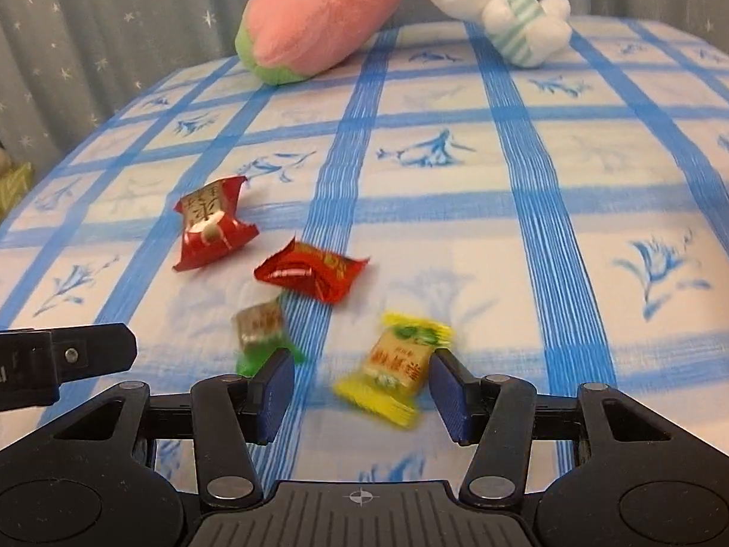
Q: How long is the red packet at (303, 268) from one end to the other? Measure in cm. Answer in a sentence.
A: The estimated length of the red packet at (303, 268) is 4.2 centimeters.
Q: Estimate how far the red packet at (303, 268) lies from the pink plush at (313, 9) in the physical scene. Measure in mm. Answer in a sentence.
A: The straight-line distance between the pink plush at (313, 9) and the red packet at (303, 268) is 280 millimeters.
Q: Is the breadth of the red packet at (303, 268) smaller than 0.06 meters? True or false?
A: True.
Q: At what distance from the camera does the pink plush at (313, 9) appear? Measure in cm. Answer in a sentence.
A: The pink plush at (313, 9) has a depth from the camera of 36.5 centimeters.
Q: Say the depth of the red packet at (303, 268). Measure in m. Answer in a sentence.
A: In camera coordinates, the red packet at (303, 268) has a depth of 0.203 meters.
